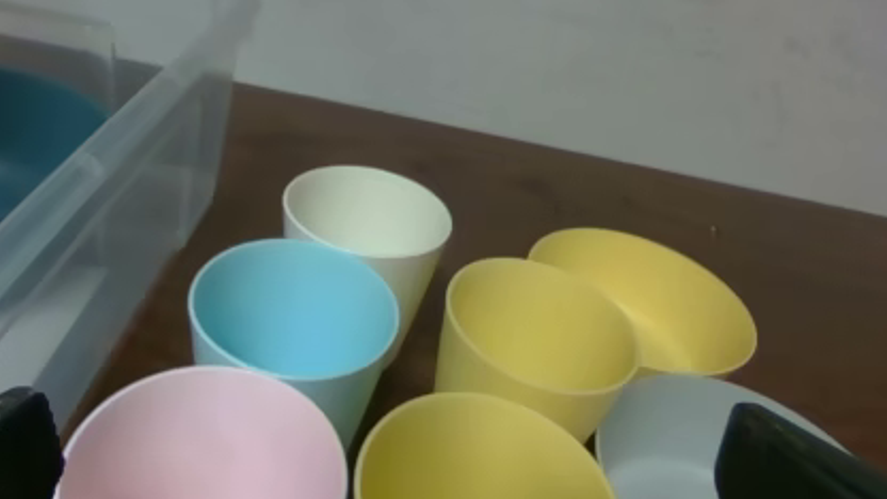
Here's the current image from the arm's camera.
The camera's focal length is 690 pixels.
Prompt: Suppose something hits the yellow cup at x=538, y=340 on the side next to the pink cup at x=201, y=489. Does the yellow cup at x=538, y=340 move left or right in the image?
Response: right

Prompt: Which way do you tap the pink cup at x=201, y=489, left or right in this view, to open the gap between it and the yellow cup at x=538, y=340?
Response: left

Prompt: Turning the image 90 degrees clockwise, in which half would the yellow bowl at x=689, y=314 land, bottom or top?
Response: bottom

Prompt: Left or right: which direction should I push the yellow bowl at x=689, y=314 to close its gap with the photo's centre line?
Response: left

